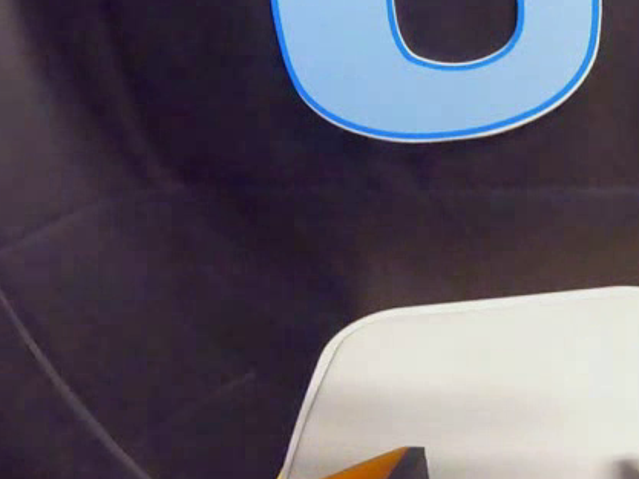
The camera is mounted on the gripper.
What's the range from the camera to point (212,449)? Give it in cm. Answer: 75.8 centimetres or so.
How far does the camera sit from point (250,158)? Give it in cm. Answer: It's roughly 52.8 centimetres from the lens.
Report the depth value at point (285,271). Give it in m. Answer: 0.631 metres, roughly.
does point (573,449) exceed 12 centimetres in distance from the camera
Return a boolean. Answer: true
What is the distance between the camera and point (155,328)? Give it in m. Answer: Around 0.679 metres.
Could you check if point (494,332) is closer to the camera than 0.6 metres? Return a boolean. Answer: true
